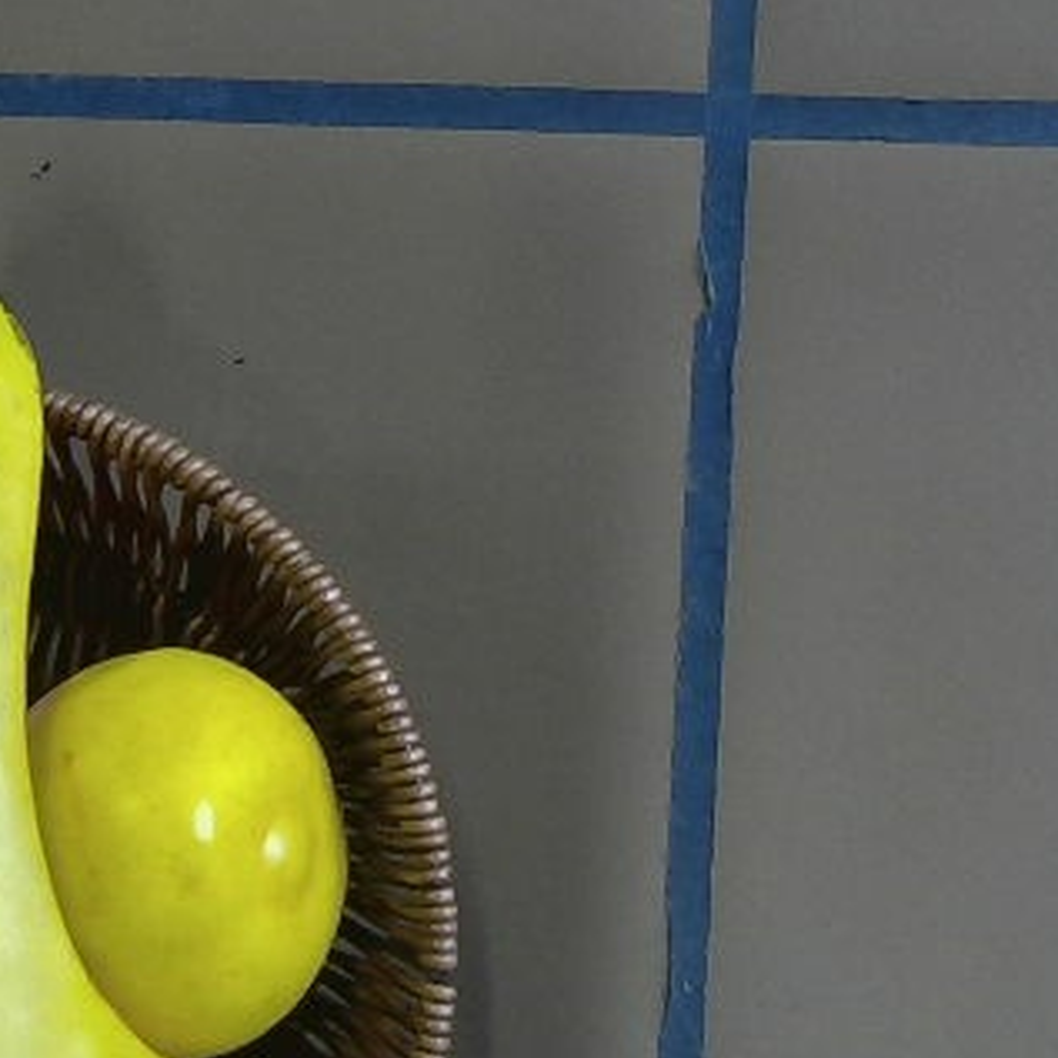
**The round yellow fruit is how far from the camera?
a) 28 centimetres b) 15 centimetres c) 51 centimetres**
a) 28 centimetres

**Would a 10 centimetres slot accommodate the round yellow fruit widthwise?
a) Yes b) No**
a) Yes

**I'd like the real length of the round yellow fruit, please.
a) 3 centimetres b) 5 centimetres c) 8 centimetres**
c) 8 centimetres

